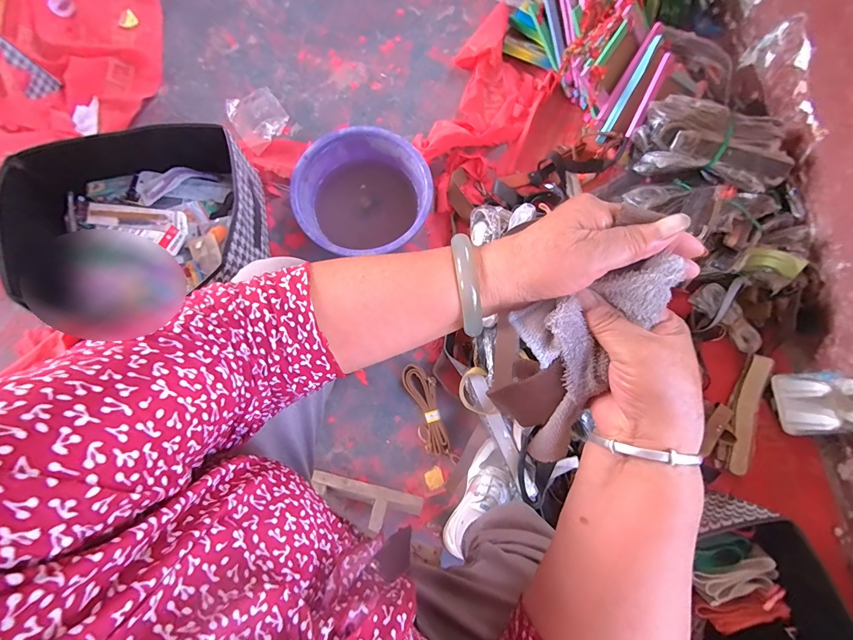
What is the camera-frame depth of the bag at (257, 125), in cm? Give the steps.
Edge pixels: (227, 99), (263, 151)
Actual size across the line of sight ≈ 15.4 cm
Apparent size = √((263 - 227)² + (151 - 99)²) = 63 px
Focal length ≈ 360 px
Distance = focal length × actual size / apparent size = 360 × 15.4 / 63 = 88.0 cm
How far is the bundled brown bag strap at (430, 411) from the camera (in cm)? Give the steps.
Edge pixels: (412, 363), (443, 456)
Actual size across the line of sight ≈ 20.5 cm
Apparent size = √((443 - 412)² + (456 - 363)²) = 98 px
Distance = focal length × actual size / apparent size = 360 × 20.5 / 98 = 75.3 cm
